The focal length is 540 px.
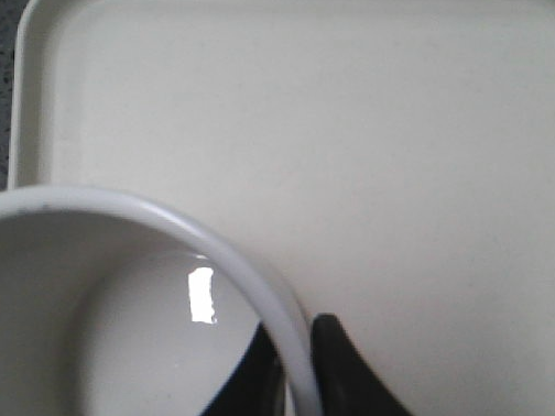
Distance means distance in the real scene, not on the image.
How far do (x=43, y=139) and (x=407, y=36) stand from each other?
0.465 feet

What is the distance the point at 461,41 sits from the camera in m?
0.213

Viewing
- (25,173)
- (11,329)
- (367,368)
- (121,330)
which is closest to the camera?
(367,368)

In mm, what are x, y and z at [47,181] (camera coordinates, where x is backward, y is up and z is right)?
(-195, 9, -81)

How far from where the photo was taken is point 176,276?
0.174 m

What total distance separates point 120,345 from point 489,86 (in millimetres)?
164

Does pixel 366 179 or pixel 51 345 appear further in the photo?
pixel 366 179

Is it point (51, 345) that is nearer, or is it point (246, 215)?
point (51, 345)

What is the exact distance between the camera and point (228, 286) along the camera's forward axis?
0.174 m

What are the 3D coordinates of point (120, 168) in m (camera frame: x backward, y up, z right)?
(-0.198, 0.014, -0.057)

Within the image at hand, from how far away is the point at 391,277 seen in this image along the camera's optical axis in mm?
196

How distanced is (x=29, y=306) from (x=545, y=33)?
20.9 cm

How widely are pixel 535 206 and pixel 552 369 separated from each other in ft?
0.195

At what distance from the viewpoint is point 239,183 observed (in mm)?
199

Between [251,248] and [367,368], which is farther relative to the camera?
[251,248]

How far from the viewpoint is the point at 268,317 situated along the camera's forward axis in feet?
0.317

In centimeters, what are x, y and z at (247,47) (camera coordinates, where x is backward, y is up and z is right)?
(-20.9, 6.1, -1.2)

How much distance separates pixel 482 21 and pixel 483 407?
14.7 cm

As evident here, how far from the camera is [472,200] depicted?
0.664ft

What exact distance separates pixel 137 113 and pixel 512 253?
14.8cm

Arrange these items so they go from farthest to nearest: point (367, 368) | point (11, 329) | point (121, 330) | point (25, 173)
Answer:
point (25, 173) > point (121, 330) > point (11, 329) > point (367, 368)

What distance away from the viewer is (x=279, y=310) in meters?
0.097

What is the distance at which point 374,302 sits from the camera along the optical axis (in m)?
0.194
